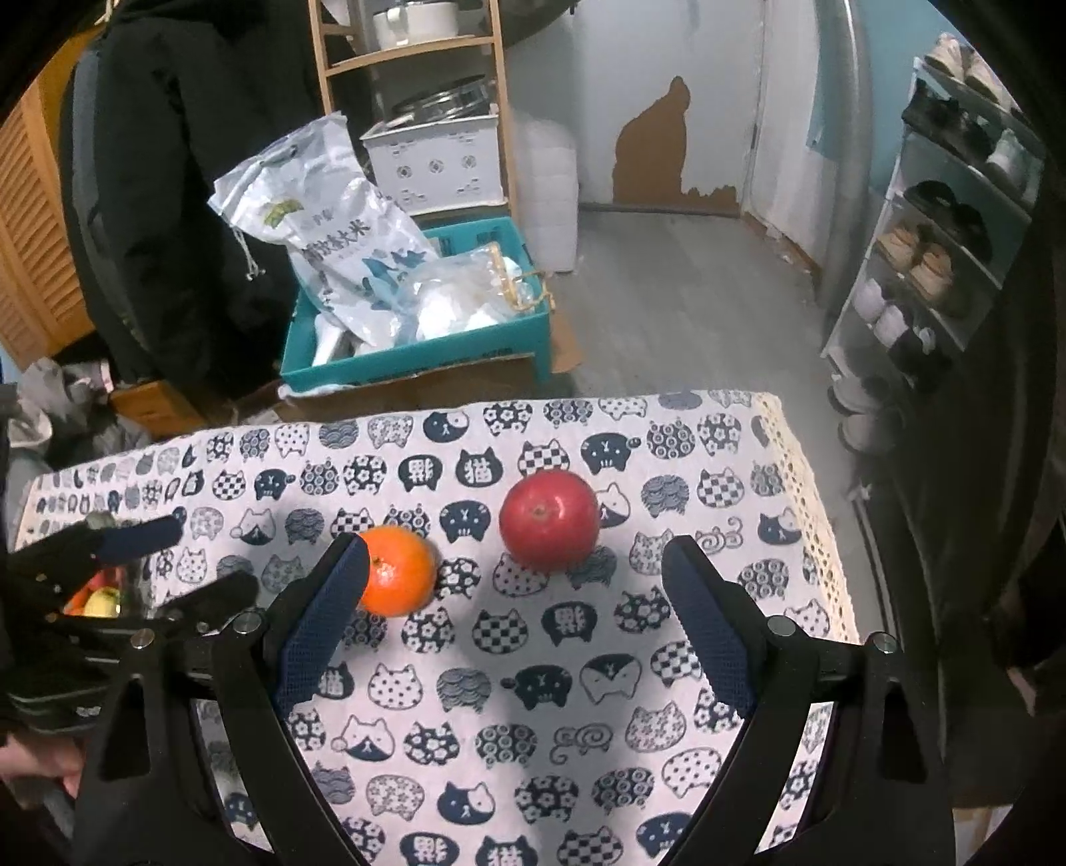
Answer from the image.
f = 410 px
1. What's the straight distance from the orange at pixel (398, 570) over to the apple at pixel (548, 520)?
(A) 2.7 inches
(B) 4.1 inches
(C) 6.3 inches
B
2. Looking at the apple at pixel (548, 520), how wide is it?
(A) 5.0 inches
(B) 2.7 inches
B
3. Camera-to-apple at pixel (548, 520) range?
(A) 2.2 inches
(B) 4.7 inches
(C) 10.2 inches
C
